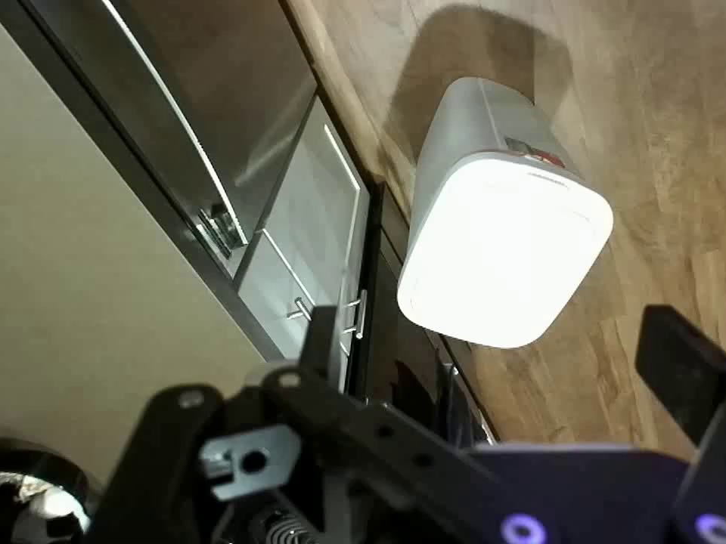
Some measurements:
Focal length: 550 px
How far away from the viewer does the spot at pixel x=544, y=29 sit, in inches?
51.2
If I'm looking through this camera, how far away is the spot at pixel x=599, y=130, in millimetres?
1434
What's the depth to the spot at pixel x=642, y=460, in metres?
0.092
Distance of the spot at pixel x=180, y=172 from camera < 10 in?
no
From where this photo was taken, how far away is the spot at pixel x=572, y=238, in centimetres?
95.1
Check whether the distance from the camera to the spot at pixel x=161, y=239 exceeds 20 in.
yes
